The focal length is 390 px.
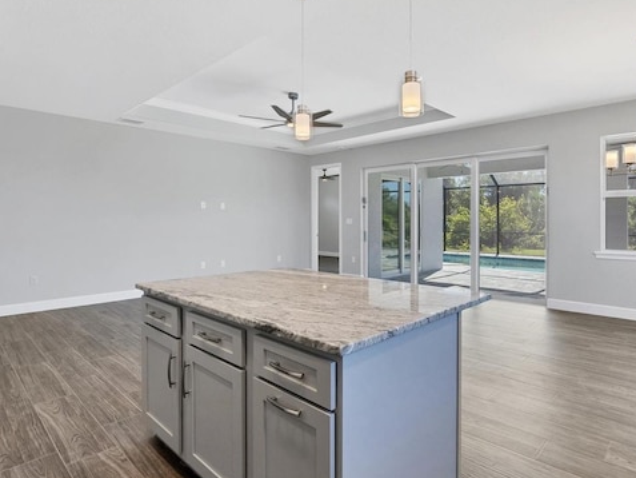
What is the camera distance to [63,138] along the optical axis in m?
5.60

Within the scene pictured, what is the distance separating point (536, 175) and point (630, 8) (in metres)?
3.02

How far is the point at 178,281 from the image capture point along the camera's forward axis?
236 centimetres

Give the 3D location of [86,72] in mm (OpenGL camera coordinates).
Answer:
(-2181, 1583, -3873)

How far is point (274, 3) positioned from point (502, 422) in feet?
9.84

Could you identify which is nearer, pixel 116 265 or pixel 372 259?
pixel 116 265

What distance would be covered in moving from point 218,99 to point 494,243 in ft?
14.6

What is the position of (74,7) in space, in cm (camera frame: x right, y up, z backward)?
(-160, 153, -268)

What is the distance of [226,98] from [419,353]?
15.9ft

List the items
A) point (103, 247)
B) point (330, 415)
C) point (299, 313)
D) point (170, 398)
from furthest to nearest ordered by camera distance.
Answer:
point (103, 247)
point (170, 398)
point (299, 313)
point (330, 415)

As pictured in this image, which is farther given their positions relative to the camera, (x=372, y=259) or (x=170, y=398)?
(x=372, y=259)

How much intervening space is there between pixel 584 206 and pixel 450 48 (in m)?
2.96

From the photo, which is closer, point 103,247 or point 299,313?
point 299,313

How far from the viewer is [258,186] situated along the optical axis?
25.1 ft

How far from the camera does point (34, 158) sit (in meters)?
5.41

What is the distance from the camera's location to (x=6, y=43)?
3.26 m

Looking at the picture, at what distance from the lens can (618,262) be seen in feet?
14.6

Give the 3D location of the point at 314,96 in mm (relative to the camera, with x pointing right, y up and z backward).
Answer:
(-38, 1896, -5178)

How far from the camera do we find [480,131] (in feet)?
18.4

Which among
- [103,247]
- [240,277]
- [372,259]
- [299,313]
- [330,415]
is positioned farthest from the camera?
[372,259]

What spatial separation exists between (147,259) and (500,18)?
5.76m

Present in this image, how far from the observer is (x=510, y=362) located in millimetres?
3231

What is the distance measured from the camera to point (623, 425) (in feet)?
7.23
